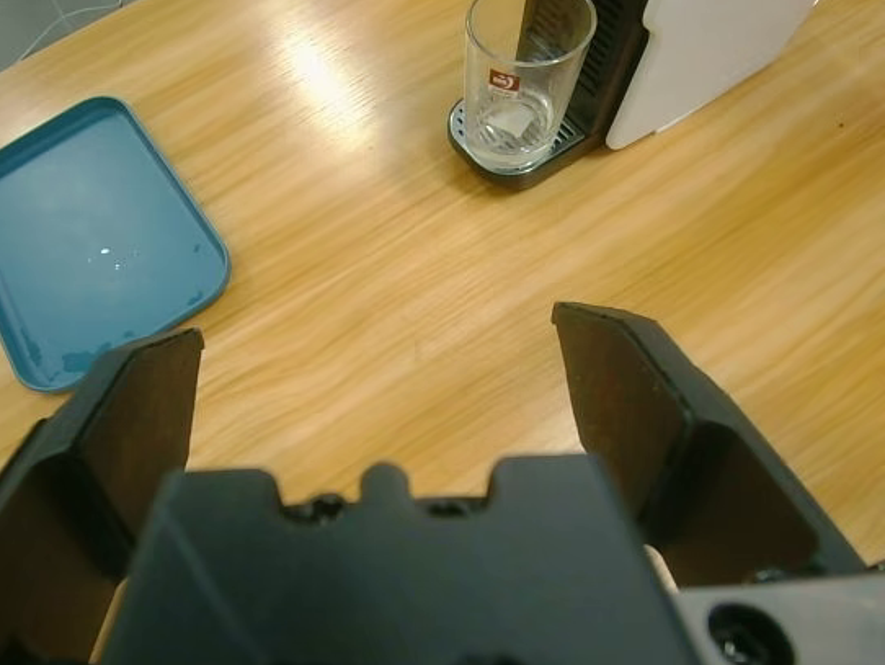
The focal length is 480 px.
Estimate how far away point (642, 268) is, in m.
0.33
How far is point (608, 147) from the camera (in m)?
0.37
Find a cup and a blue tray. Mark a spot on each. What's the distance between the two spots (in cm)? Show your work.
Cup: pixel (531, 23), depth ≈ 31.3 cm
Blue tray: pixel (92, 249), depth ≈ 37.9 cm
Difference across the image ≈ 34.7 cm
Depth difference = 37.9 - 31.3 = 6.6 cm
Total distance = sqrt(difference across the image^2 + depth difference^2) = sqrt(34.7^2 + 6.6^2) = 35.3 cm
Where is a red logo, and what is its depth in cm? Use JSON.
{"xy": [502, 80], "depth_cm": 27.6}
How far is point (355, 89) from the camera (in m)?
0.41
